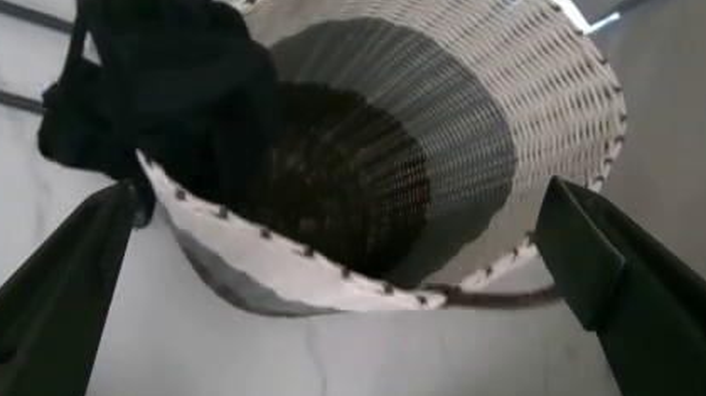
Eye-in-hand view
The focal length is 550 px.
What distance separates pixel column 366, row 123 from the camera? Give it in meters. The camera is 0.831 m from pixel column 366, row 123.
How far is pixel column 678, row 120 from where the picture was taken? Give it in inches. Around 45.2 in.
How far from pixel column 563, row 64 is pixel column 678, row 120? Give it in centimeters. approx 63.3 cm
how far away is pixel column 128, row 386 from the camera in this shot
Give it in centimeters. Estimated at 69.9 cm.
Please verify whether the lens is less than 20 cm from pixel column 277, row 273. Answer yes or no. no
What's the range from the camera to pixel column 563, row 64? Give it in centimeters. That's 65.8 cm.
